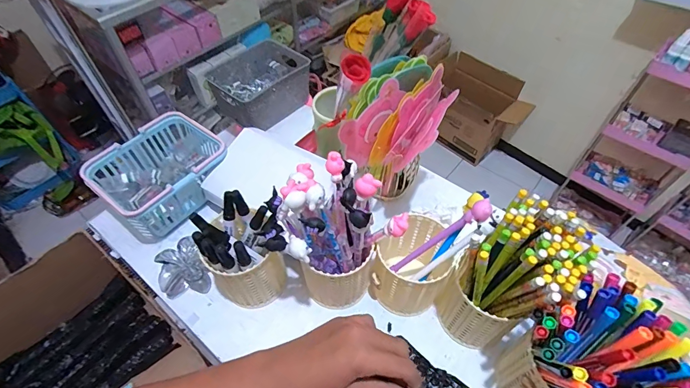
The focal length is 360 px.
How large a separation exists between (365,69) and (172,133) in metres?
0.370

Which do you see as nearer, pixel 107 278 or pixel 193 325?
pixel 193 325

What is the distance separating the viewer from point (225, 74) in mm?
588

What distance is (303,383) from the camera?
33.9cm

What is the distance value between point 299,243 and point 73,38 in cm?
157.1

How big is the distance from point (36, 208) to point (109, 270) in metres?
1.444

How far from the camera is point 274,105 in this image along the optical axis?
575 mm

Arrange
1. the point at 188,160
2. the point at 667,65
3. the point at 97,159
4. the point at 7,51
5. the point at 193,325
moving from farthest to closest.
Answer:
the point at 7,51
the point at 667,65
the point at 188,160
the point at 97,159
the point at 193,325

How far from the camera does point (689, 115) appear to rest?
134.8cm

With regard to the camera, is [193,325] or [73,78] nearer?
[193,325]

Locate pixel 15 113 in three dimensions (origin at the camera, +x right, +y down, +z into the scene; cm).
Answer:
(-134.2, -32.8, 147.3)

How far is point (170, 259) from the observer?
0.456 meters

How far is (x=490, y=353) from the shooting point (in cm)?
41.5

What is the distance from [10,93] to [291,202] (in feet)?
5.754

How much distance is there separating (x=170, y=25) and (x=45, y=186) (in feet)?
3.879

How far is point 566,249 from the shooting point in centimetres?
29.7

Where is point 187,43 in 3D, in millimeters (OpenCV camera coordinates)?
(-547, -522, 1263)

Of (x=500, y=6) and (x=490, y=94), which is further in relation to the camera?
(x=490, y=94)

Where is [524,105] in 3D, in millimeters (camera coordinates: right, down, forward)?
(863, -424, 1761)

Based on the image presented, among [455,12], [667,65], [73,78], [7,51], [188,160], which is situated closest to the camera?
[188,160]

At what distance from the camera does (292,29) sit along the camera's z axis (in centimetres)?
160.7

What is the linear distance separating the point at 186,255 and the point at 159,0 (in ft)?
3.285

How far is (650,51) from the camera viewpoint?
1.306 metres
